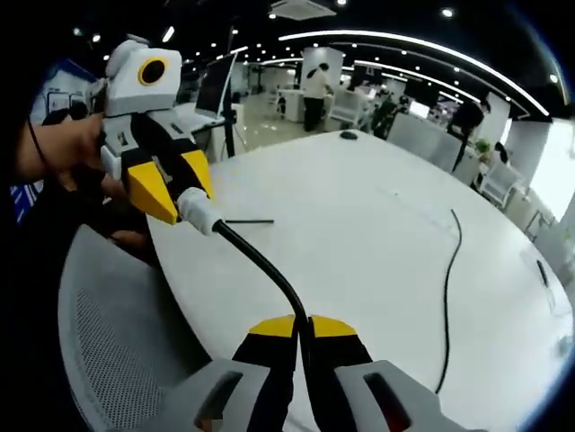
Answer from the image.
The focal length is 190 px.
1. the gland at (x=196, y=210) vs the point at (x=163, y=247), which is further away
the point at (x=163, y=247)
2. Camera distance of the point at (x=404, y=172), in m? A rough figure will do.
0.66 m
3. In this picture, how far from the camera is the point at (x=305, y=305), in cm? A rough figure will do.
27 cm
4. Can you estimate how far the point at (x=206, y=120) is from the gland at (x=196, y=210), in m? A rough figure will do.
0.59 m
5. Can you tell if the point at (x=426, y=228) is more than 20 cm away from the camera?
yes
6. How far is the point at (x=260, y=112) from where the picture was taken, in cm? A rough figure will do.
416 cm
